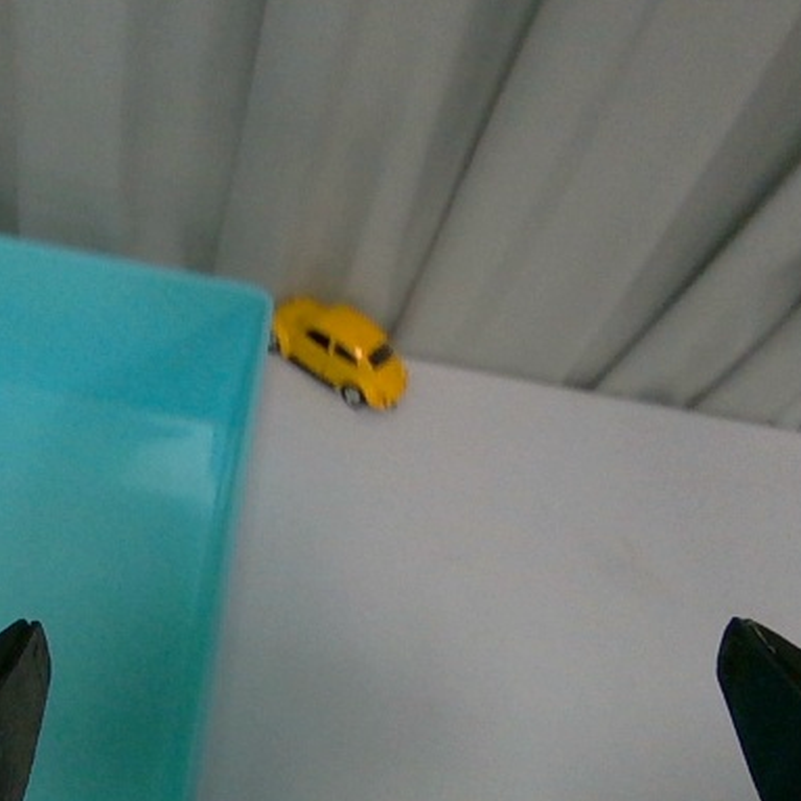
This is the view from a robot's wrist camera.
distance gripper fingertips→the toy @ x=335, y=344, in m? Answer in a sentence. -> The gap is 0.429 metres.
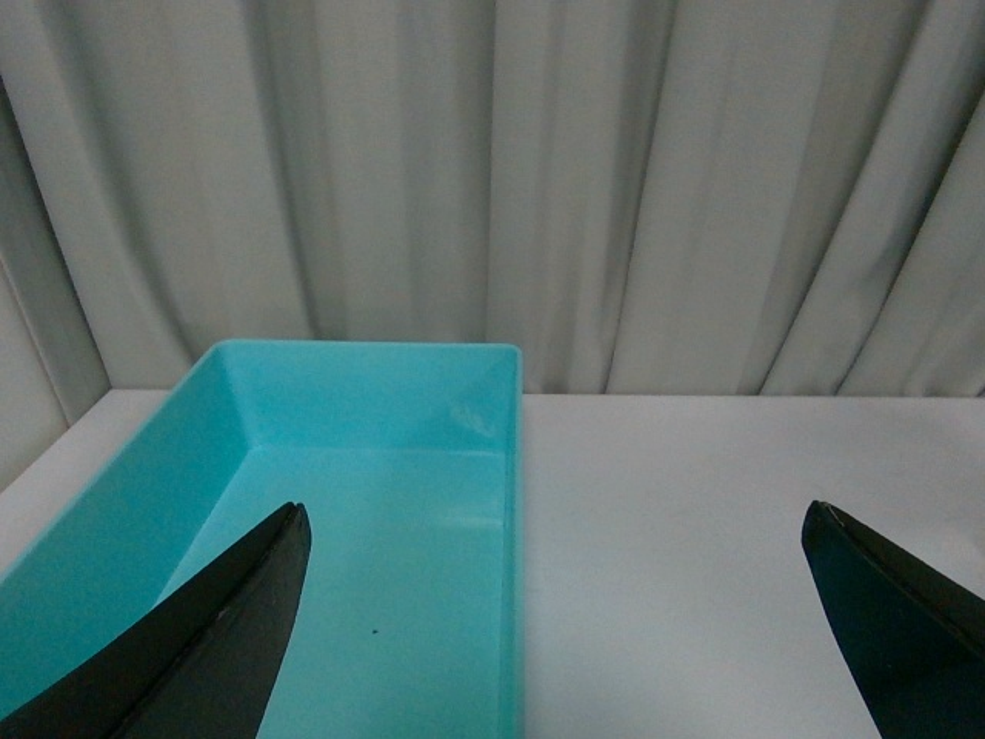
distance gripper fingertips→the turquoise bin @ x=447, y=661, in m? Answer in a sentence. -> The gap is 0.297 metres.
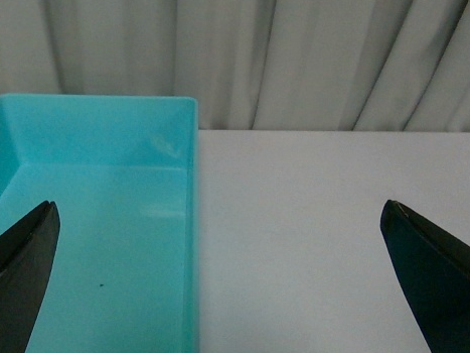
distance gripper fingertips→the teal bin @ x=114, y=159, in m? Answer in a sentence. -> The gap is 0.434 metres.
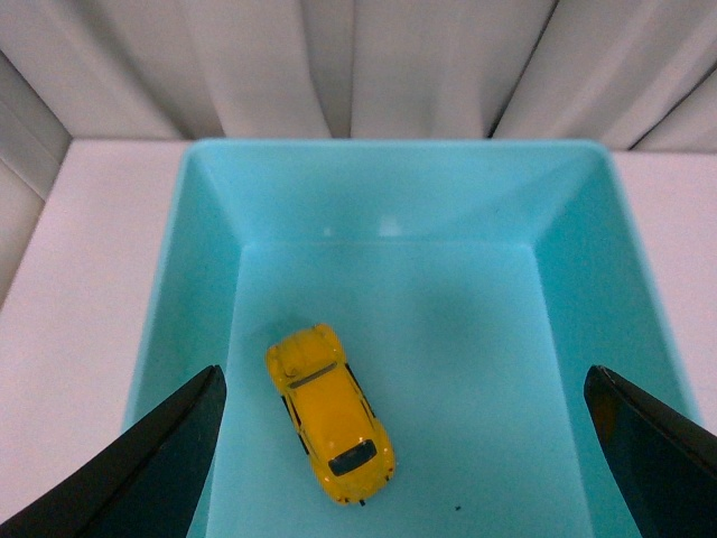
distance gripper fingertips→the yellow toy @ x=344, y=439, in m? Answer in a sentence. -> The gap is 0.156 metres.
